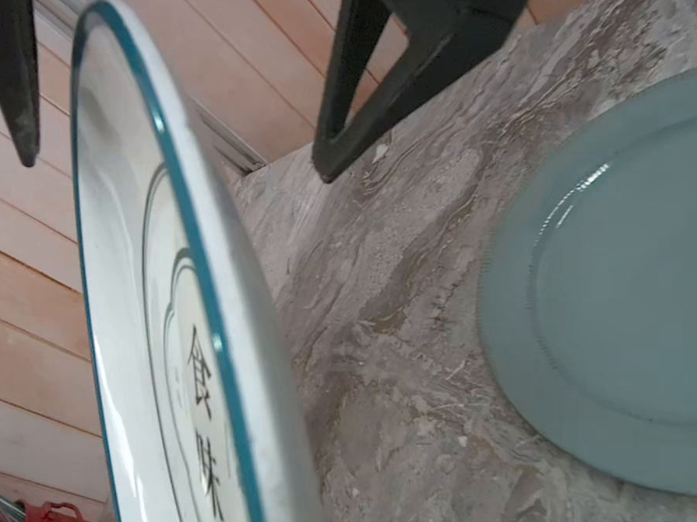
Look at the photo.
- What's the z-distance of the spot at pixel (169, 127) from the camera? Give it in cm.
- Roughly 7.8 cm.
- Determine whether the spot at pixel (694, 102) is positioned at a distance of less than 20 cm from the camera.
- No.
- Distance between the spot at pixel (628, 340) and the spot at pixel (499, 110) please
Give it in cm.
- It's about 23.0 cm.
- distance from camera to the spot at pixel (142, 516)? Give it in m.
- It's 0.201 m away.
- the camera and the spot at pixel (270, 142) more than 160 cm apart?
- No.
